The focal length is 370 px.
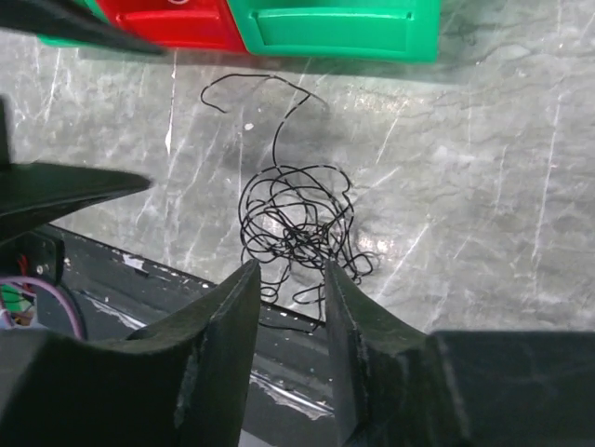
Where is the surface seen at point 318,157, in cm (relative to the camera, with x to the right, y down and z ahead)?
(0.9, -4.5, 25.9)

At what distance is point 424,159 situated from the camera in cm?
22.6

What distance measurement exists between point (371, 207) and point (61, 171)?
19.1 centimetres

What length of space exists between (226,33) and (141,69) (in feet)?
0.446

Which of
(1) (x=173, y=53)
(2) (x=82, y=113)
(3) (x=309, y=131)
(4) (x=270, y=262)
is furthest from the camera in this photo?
(2) (x=82, y=113)

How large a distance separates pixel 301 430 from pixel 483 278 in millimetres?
183

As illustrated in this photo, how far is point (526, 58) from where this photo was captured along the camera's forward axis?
0.643 feet

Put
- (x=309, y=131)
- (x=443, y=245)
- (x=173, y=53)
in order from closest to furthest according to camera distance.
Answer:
(x=443, y=245)
(x=309, y=131)
(x=173, y=53)

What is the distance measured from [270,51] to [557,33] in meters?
0.160

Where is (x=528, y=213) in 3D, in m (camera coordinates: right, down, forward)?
(0.125, -0.005, 0.204)

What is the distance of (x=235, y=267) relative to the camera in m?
0.304

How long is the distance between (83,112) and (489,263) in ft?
1.312

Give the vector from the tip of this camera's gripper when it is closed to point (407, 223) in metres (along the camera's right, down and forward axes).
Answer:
(0.071, -0.018, 0.086)

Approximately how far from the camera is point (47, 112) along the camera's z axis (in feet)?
1.328

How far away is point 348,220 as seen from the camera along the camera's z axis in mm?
254

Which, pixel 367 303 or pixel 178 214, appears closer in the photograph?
pixel 367 303

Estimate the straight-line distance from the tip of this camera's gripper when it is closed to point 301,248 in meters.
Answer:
0.124

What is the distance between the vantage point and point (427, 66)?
0.219 metres

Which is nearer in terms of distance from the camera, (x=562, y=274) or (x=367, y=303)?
(x=367, y=303)

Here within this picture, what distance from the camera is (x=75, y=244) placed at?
1.328 feet

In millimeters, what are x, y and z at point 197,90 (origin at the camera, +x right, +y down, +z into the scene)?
(-90, -109, 303)

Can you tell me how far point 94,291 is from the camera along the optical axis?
0.396 meters

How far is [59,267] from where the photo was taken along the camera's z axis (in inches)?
16.37

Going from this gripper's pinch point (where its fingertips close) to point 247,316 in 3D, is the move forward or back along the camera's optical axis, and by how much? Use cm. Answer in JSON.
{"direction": "back", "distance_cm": 4.4}

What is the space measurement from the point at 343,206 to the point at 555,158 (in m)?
0.126

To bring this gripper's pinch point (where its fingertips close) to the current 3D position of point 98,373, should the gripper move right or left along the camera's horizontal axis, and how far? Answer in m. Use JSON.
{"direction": "left", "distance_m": 0.016}

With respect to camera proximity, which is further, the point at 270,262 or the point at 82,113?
the point at 82,113
